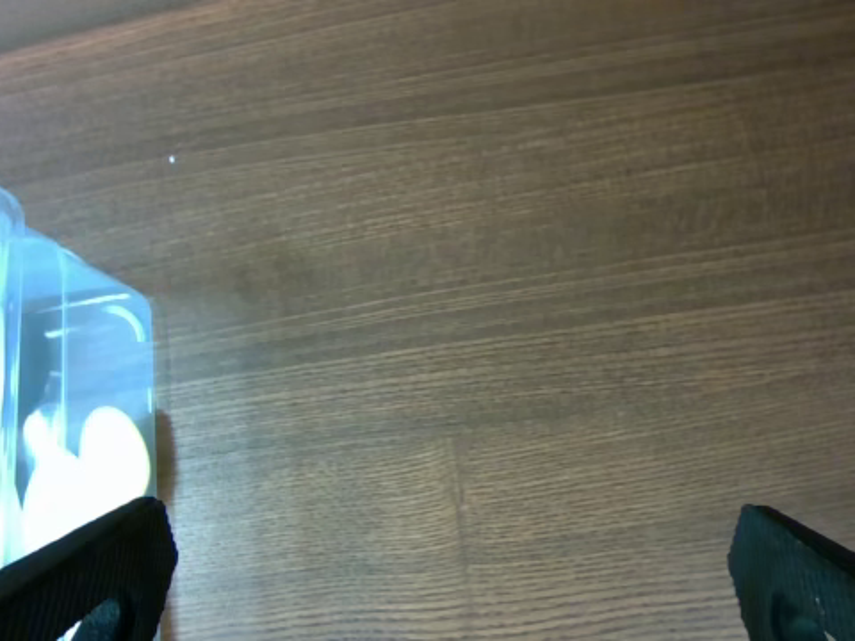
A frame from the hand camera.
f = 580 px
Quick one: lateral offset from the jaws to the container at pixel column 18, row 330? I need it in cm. left by 15.5cm
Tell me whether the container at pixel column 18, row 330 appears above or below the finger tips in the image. above
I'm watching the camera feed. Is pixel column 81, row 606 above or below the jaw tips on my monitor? below
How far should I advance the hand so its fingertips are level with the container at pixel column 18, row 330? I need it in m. 0.111m
